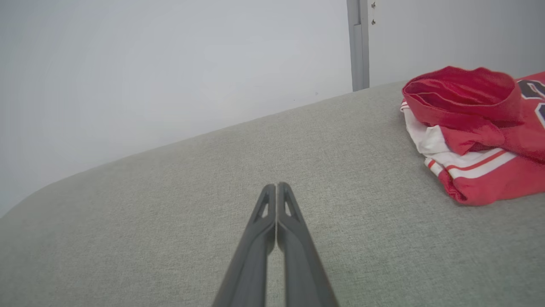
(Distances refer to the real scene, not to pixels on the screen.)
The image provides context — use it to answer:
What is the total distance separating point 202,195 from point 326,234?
0.554 ft

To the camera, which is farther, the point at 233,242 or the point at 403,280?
the point at 233,242

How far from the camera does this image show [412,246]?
16.7cm

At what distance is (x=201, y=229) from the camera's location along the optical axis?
0.24 meters

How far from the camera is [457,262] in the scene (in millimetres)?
149

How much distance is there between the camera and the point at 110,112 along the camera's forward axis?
60.4cm

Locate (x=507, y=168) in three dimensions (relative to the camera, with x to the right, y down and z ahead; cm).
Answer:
(22.0, 1.4, 18.6)

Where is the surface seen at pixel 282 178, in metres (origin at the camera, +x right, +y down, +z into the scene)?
(0.013, 0.032, 0.264)

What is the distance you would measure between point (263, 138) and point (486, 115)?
0.28m

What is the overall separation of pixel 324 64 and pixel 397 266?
55.8 cm

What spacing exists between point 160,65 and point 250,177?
46.9cm

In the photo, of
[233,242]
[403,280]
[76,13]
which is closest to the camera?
[403,280]

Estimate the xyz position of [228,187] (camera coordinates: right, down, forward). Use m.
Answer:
(-0.059, 0.046, 0.279)

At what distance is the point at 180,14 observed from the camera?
0.50 m

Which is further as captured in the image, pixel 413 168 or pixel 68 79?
pixel 68 79

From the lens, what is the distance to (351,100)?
15.92 inches

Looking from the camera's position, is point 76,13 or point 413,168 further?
point 76,13

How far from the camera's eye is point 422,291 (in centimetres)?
14.5

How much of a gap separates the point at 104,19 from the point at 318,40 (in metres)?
0.54

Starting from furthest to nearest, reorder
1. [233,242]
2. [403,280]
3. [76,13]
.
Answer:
[76,13]
[233,242]
[403,280]

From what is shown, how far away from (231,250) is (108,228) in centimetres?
20.7

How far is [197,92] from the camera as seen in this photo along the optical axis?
0.60m

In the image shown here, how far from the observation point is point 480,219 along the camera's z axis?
16.6 centimetres
